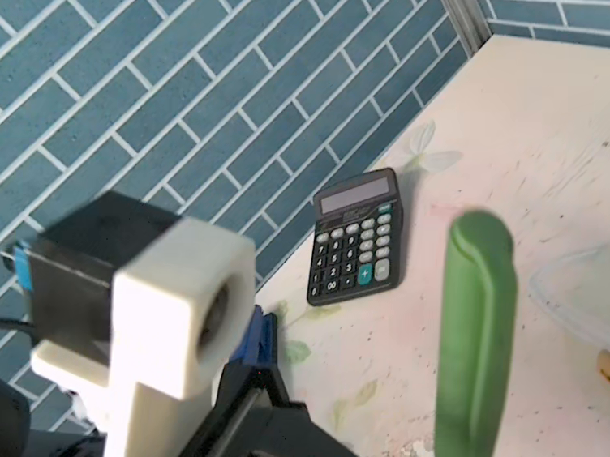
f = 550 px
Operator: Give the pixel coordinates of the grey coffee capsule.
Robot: I don't see the grey coffee capsule anywhere in the frame.
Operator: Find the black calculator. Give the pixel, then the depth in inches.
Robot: 357,248, 24.6 inches
